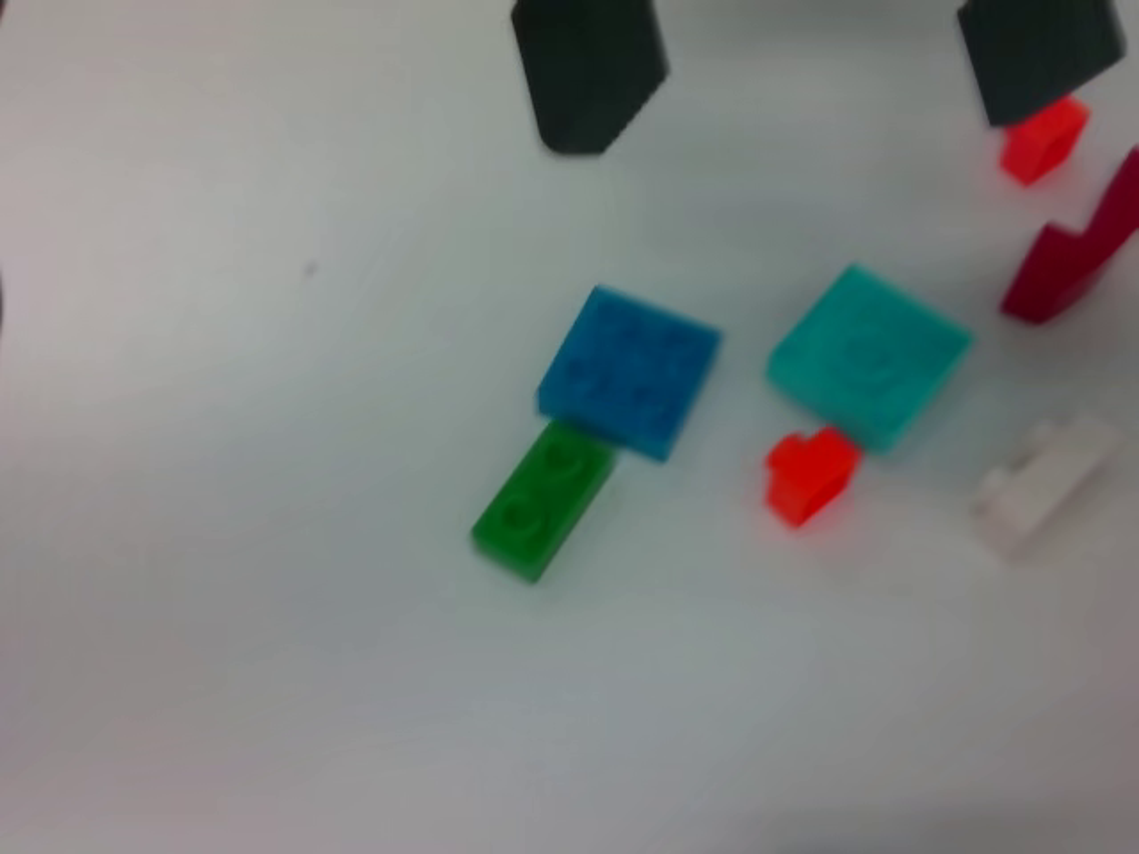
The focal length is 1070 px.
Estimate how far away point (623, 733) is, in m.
0.21
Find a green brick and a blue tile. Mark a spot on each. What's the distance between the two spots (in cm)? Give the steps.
Green brick: at (543, 500), depth ≈ 22.7 cm
Blue tile: at (627, 369), depth ≈ 24.0 cm
Gap across the image ≈ 3.4 cm
Depth gap = 24.0 - 22.7 = 1.3 cm
Total distance = √(gap across the image² + depth gap²) = √(3.4² + 1.3²) = 3.6 cm
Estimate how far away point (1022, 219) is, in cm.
26.5
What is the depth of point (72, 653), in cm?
22.3
